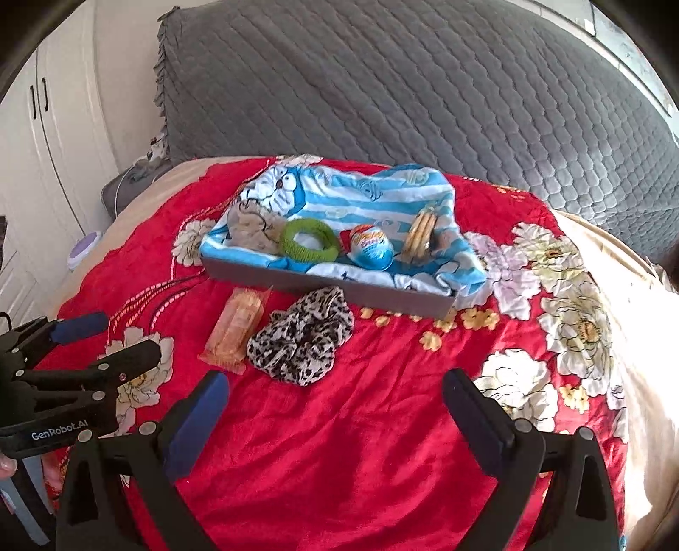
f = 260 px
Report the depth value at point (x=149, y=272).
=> About 31.1cm.
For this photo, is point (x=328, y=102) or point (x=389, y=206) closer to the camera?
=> Point (x=389, y=206).
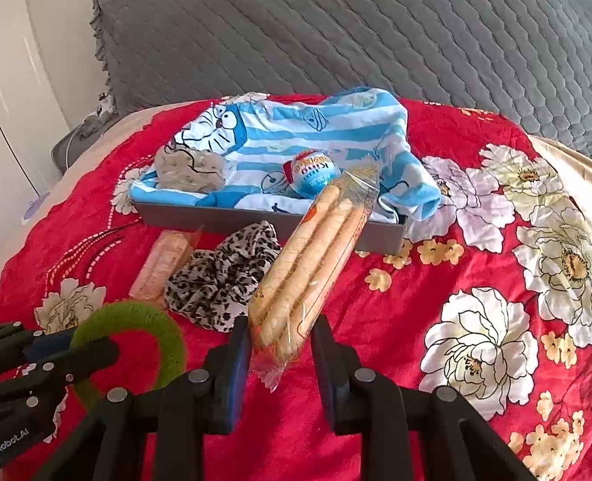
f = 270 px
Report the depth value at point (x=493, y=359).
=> About 14.8cm.
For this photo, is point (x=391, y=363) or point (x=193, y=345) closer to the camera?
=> Point (x=391, y=363).
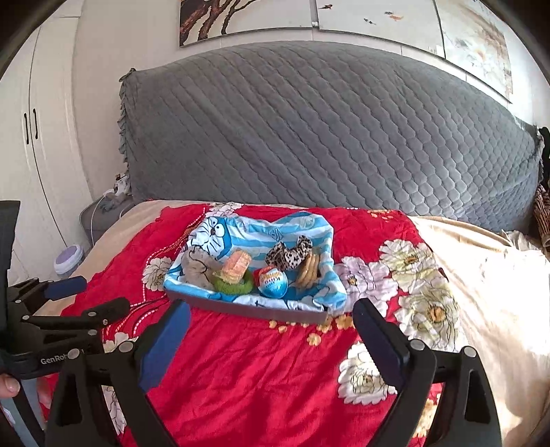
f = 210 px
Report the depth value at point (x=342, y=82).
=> About 53.9cm.
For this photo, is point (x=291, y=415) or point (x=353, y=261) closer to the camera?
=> Point (x=291, y=415).
